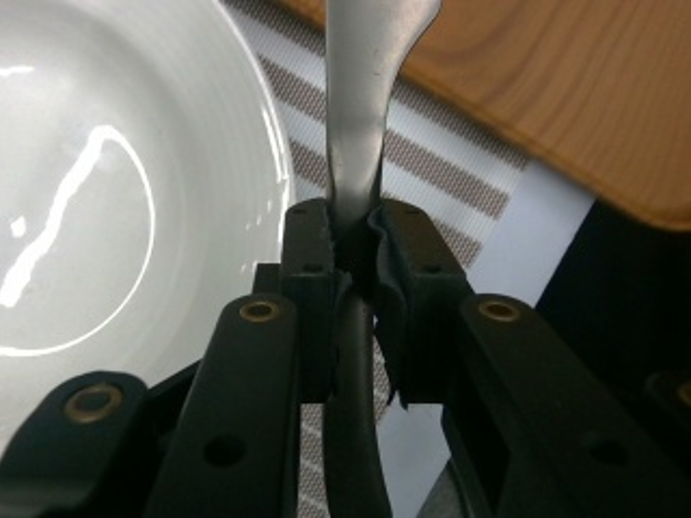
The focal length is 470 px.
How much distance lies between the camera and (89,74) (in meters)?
0.165

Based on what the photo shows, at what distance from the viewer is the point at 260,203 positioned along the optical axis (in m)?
0.156

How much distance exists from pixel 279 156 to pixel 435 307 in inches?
3.62

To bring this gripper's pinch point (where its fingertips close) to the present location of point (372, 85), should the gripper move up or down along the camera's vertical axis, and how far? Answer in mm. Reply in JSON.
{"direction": "up", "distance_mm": 28}

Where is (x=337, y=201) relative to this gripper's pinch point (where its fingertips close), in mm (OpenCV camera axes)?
(0, -7, -11)

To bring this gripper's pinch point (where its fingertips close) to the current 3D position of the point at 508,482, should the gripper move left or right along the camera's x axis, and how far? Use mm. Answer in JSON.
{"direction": "right", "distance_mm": 21}

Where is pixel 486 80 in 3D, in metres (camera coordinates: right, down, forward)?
(0.056, -0.071, 0.190)

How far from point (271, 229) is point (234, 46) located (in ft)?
0.198

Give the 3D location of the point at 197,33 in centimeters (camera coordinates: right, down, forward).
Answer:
(-4.9, -7.4, 15.1)

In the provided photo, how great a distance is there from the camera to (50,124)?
0.168 m

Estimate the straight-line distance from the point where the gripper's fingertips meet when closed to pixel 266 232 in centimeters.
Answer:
5.5

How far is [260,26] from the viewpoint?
0.183 meters

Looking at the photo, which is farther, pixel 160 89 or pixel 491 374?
pixel 160 89

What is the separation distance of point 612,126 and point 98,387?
0.207 meters

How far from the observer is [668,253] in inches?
7.73

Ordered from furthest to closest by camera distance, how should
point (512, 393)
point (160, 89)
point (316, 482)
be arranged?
point (316, 482)
point (160, 89)
point (512, 393)

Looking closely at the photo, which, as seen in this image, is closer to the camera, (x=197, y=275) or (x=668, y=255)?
(x=197, y=275)

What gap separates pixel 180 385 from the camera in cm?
7.0

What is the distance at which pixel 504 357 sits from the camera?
0.214 ft

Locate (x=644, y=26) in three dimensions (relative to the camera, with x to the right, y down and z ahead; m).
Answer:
(0.121, -0.094, 0.196)

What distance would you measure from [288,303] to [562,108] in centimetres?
16.5

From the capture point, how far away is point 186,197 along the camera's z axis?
0.547 feet

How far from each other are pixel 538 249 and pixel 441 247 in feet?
0.395

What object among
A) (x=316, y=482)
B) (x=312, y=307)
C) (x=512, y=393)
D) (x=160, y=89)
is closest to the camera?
(x=512, y=393)

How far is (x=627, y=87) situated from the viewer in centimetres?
19.5

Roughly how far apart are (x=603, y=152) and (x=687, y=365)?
0.308 ft

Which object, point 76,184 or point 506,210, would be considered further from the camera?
point 506,210
